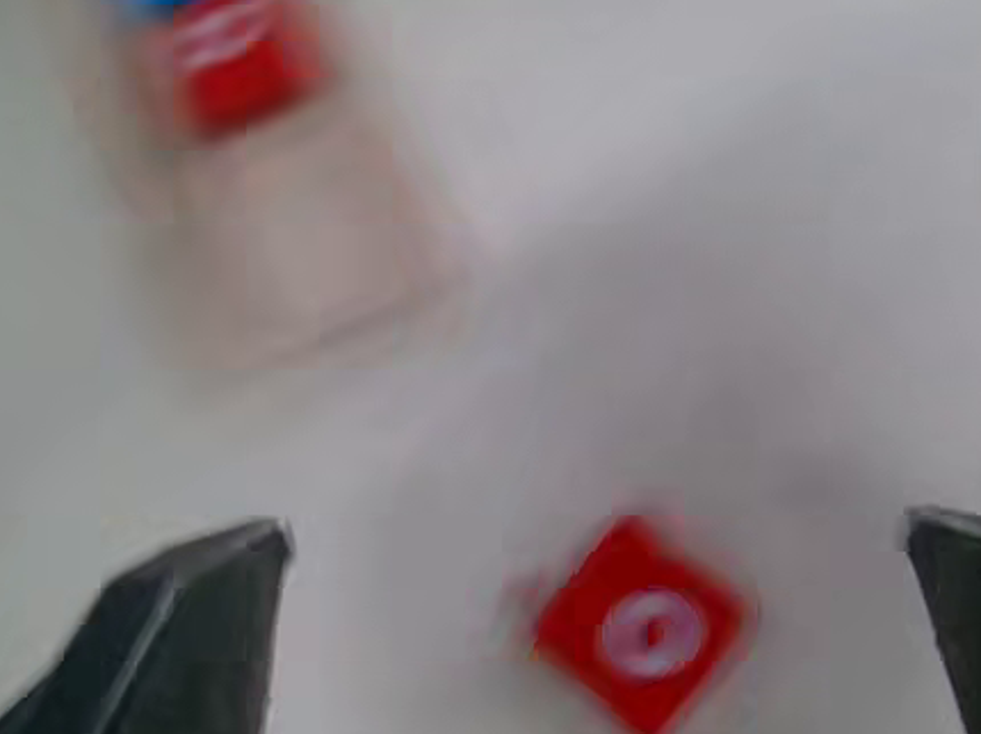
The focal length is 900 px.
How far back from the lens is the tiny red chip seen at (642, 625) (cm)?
15.3

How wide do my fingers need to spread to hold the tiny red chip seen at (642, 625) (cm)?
2.9

